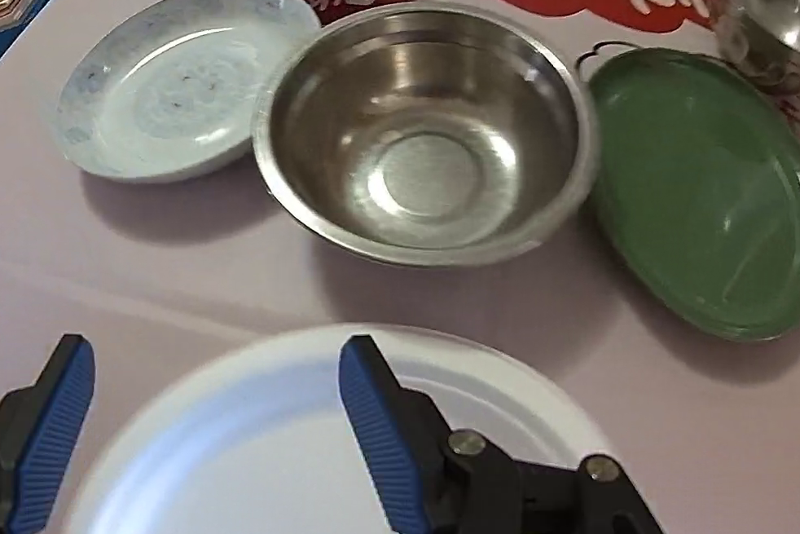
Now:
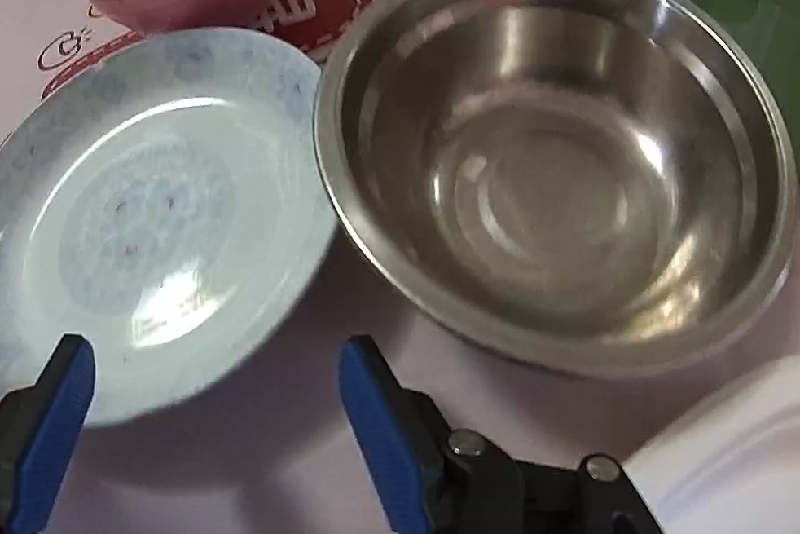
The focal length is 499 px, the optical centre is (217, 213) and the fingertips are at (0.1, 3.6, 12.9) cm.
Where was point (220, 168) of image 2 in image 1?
[250, 79]
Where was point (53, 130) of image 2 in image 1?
[167, 17]
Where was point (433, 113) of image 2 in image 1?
[351, 103]
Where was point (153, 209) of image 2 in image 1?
[201, 87]
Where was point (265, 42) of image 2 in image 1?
[307, 13]
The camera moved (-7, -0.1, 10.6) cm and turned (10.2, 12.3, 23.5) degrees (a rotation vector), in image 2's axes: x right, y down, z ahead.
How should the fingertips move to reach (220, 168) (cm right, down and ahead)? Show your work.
In image 1: (250, 79)
Lens distortion: small
Without the rotation = (250, 79) rotated by (-10.2, -12.3, -23.5) degrees = (108, 187)
Parallax in x = 108 − 220 = -112 px
Pixels from centre = 108 − 217 = -109 px
Depth = (focal length × move right − pixels from centre × move ahead) ÷ parallax = (499 × (-7) − (-109) × 10.6) ÷ (-112) = (-3493 − (-1155.4)) ÷ (-112) = -2337.6 ÷ (-112) = 20.9 cm
Right of the camera = (x − centre x) × depth ÷ focal length = (220 − 217) × 20.9 ÷ 499 = 0.1 cm
Down from the camera = (y − centre y) × depth ÷ focal length = (168 − 213) × 20.9 ÷ 499 = -1.9 cm
Offset = (right, down, depth) − fingertips = (0.1, -1.9, 20.9) − (0.1, 3.6, 12.9) = (0.0, -5.5, 8.0) cm
Between the fingers? no
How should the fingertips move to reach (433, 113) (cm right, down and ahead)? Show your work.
In image 1: (351, 103)
Lens distortion: large, but it mostly cancels out here
Without the rotation = (351, 103) rotated by (-10.2, -12.3, -23.5) degrees = (207, 173)
Parallax in x = 207 − 433 = -226 px
Pixels from centre = 207 − 217 = -10 px
Depth = (focal length × move right − pixels from centre × move ahead) ÷ parallax = (499 × (-7) − (-10) × 10.6) ÷ (-226) = (-3493 − (-106)) ÷ (-226) = -3387 ÷ (-226) = 15.0 cm
Right of the camera ≈ 7.1 cm
Down from the camera ≈ -3.2 cm
Offset = (right, down, depth) − fingertips = (7.1, -3.2, 15.0) − (0.1, 3.6, 12.9) = (7.0, -6.8, 2.1) cm
Between the fingers? no
